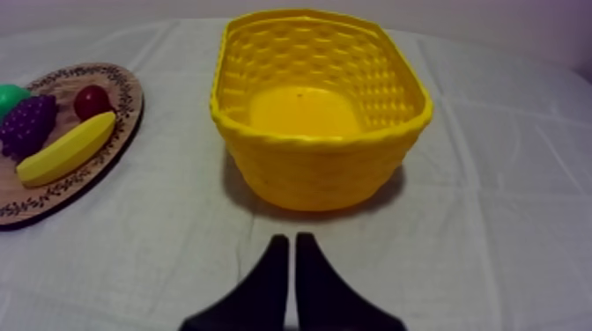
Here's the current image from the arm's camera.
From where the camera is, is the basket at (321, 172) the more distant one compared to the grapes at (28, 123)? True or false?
False.

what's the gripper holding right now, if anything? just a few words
nothing, it's empty

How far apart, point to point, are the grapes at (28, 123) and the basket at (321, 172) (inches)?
14.1 in.

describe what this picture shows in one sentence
a robot gripper points toward an empty yellow woven-look basket on a table with a pale cloth, with a round wooden plate of toy-looking fruit off to the left.

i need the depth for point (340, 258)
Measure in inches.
11.1 in.

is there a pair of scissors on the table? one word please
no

